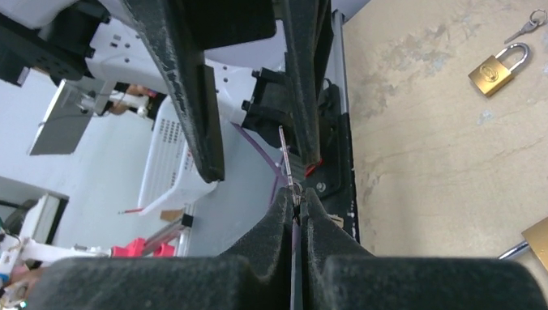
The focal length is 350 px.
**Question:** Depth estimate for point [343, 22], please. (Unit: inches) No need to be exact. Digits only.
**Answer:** 27

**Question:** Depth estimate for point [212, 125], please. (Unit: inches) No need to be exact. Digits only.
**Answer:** 6

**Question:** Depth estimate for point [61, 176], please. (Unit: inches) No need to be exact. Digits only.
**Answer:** 100

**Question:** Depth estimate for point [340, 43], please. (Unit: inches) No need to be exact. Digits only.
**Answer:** 25

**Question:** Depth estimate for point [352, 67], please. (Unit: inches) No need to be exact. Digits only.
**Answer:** 23

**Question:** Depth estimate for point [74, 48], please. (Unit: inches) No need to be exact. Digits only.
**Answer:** 16

